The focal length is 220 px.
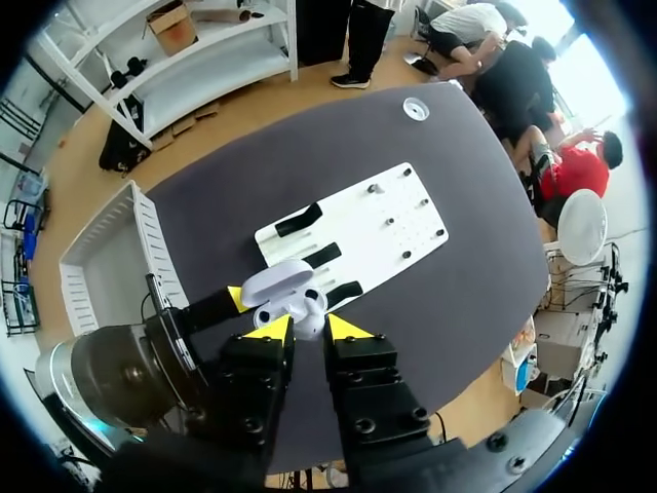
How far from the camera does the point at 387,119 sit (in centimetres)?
37.6

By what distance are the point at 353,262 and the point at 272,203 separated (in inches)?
6.14

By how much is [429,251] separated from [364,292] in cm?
13.4

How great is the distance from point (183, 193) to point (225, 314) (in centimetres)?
29.9

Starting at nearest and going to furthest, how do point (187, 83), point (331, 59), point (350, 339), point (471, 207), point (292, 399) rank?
point (350, 339), point (292, 399), point (471, 207), point (187, 83), point (331, 59)

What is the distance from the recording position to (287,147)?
354 millimetres

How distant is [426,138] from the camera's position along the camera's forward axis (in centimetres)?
37.5

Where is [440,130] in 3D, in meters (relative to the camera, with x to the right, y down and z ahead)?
(0.278, -0.243, 0.382)

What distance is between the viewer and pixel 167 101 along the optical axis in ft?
3.32

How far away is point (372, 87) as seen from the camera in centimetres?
124.8

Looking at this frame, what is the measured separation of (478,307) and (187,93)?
1.78 metres

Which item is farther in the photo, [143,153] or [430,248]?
[143,153]

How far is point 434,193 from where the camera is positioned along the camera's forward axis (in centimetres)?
35.5

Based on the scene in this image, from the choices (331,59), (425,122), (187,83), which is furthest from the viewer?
(331,59)

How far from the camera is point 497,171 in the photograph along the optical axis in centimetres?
37.9

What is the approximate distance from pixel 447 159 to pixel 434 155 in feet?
0.10

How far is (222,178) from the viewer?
341 millimetres

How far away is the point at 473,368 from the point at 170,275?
614 millimetres

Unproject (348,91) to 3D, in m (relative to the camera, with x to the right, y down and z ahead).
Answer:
(0.224, -1.023, 1.238)

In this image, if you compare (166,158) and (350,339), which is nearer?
(350,339)

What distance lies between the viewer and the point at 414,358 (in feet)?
1.02

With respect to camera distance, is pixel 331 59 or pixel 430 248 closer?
pixel 430 248

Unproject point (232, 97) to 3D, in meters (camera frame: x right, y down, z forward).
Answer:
(-0.579, -0.991, 1.188)
